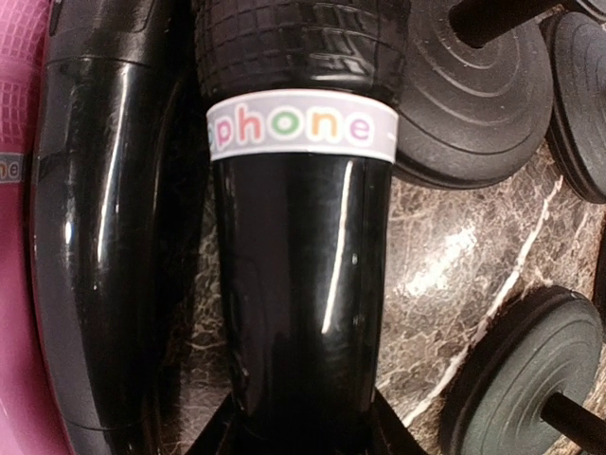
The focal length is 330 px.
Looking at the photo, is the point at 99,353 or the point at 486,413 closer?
the point at 99,353

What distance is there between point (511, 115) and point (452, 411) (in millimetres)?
123

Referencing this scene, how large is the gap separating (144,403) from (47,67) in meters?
0.084

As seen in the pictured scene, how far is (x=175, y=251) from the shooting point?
3.95 inches

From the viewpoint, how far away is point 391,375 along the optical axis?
0.116m

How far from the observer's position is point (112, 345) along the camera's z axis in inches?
2.48

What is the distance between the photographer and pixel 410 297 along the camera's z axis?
0.113 m

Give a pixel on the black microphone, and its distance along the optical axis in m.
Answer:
(299, 237), 0.053 m

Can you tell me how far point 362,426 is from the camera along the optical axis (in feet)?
0.222

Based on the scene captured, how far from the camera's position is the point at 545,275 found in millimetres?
124

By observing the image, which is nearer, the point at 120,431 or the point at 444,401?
the point at 120,431

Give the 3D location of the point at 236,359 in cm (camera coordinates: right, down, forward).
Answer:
(-1.2, 2.7, 6.2)

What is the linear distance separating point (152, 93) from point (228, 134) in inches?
1.00

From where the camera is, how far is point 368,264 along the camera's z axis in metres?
0.057

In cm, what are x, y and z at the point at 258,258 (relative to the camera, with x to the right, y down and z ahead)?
(-0.6, 0.5, 5.5)

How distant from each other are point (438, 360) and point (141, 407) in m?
0.111

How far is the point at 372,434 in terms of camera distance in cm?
6.8

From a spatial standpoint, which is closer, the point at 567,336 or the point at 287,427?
the point at 287,427
